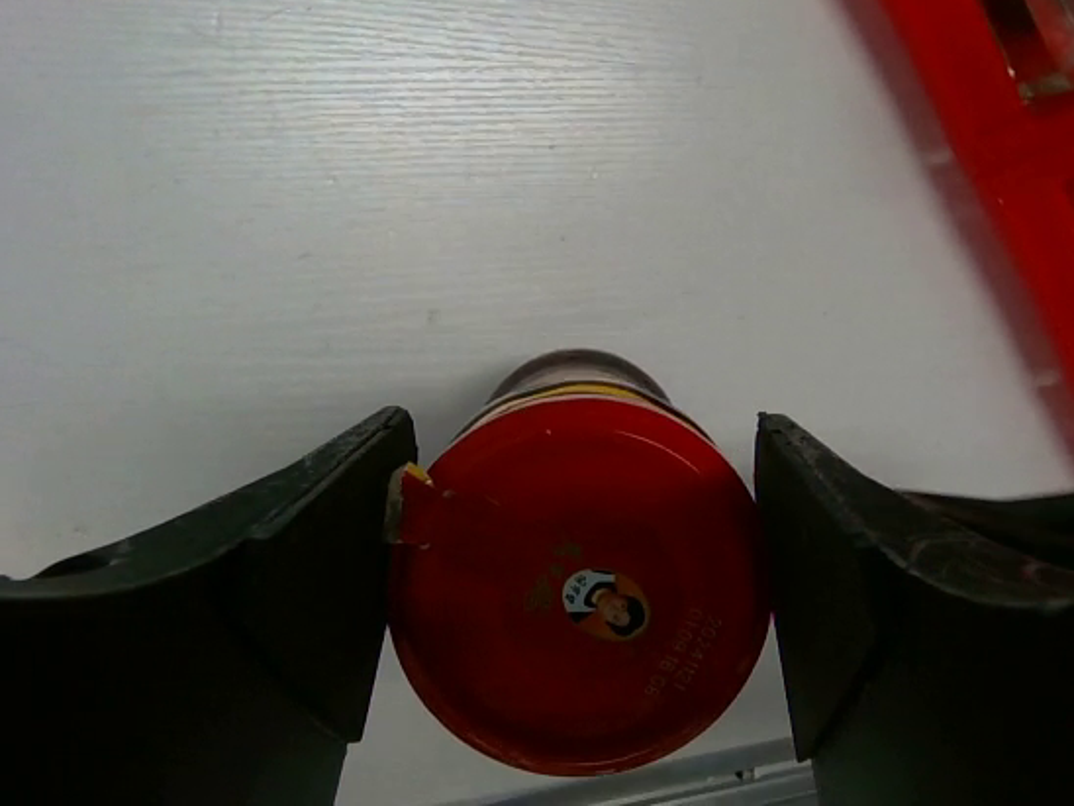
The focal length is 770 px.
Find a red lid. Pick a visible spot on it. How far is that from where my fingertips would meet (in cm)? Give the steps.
Where the fingertips would meet: at (584, 429), depth ≈ 14.9 cm
Red lid: at (581, 589), depth ≈ 12.3 cm
Ahead = object depth − fingertip depth = 12.3 − 14.9 = -2.6 cm
Right of the fingertips ≈ 0.0 cm
Down from the fingertips ≈ 2.3 cm
Straight-line distance = √(ahead² + right² + down²) = √((-2.6)² + 0.0² + 2.3²) = 3.5 cm
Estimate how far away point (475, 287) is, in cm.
29.1
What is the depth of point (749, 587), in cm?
12.4
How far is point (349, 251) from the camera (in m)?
0.278
